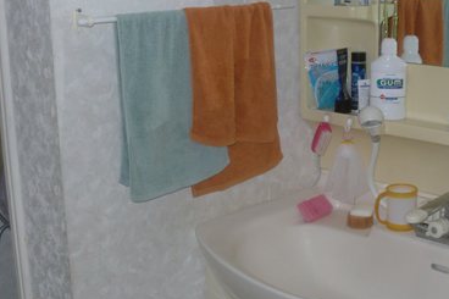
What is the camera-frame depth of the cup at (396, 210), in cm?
186.5
